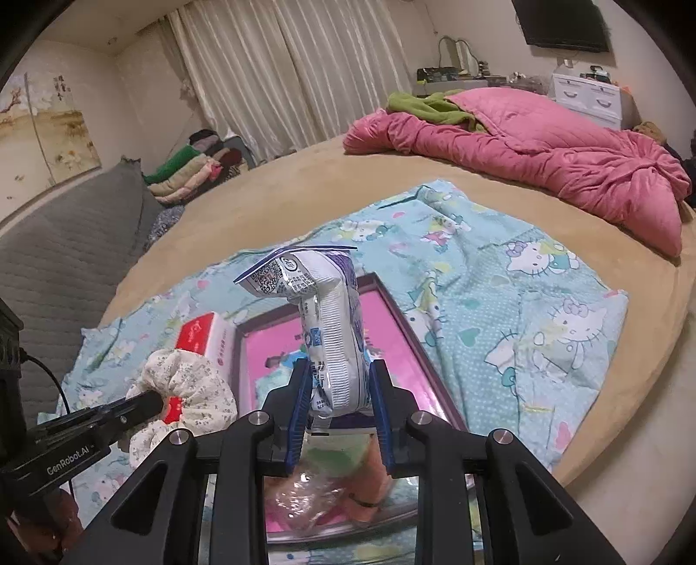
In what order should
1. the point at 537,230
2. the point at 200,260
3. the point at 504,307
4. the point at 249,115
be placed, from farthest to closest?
the point at 249,115 > the point at 200,260 > the point at 537,230 > the point at 504,307

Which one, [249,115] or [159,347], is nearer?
[159,347]

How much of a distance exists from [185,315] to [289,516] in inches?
19.84

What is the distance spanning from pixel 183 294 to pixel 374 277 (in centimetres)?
49.9

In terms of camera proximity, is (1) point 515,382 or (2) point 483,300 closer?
(1) point 515,382

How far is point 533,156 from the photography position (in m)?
0.440

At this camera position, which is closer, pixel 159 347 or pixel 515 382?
pixel 515 382

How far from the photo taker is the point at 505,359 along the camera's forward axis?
250mm

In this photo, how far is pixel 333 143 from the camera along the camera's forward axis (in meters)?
1.437

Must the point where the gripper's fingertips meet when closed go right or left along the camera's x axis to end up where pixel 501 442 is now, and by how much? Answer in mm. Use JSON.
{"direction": "right", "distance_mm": 47}

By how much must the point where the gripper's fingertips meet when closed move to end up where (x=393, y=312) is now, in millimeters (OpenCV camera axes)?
(64, -17, 222)

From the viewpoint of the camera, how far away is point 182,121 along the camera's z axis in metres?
1.898

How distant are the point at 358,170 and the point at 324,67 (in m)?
2.258

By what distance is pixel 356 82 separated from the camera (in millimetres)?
2207

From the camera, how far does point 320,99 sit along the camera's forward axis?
2.230 m

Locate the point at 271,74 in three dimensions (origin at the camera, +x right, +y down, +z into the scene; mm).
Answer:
(-719, -2224, 1905)

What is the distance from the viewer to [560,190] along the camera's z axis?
0.416 m

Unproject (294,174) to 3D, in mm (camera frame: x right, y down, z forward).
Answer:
(-220, -557, 1107)

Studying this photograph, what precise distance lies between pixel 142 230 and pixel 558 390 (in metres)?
1.804

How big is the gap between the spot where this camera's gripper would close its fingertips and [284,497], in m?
0.153

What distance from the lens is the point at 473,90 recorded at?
2.497ft

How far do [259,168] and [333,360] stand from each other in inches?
68.69

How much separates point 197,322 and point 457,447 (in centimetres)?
37.0

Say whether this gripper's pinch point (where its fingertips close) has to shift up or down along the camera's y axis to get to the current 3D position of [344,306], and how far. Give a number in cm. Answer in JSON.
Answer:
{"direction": "up", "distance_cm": 3.2}

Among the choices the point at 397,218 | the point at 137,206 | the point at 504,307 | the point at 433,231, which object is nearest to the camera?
the point at 504,307

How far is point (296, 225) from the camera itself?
0.665 m

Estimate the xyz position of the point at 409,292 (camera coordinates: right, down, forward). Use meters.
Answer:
(0.094, -0.007, 0.376)
